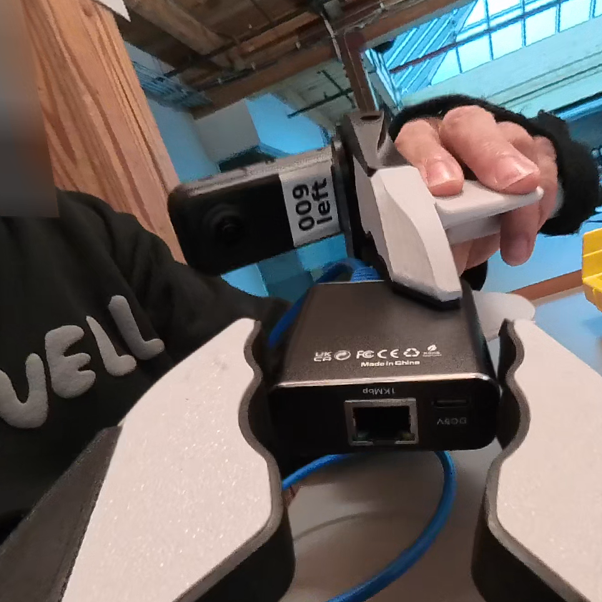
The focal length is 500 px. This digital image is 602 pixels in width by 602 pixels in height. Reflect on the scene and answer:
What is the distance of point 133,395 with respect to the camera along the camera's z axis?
0.402 metres

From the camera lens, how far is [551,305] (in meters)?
0.707

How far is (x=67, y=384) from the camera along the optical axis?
0.378 metres

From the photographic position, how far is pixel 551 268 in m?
0.888

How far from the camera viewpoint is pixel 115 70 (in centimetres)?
103.7

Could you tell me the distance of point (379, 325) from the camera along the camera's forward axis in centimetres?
12.9

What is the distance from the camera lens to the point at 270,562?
0.070 meters

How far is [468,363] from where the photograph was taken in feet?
0.354
